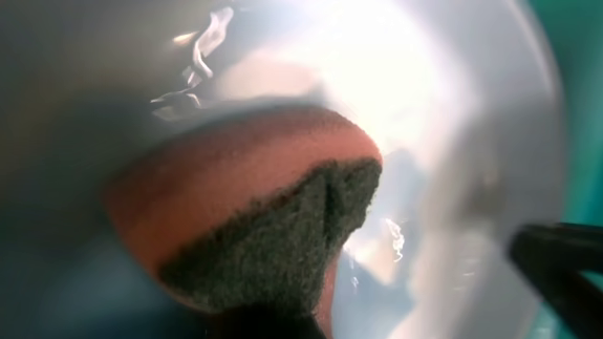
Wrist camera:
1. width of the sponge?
1.8 inches
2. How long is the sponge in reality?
2.7 inches
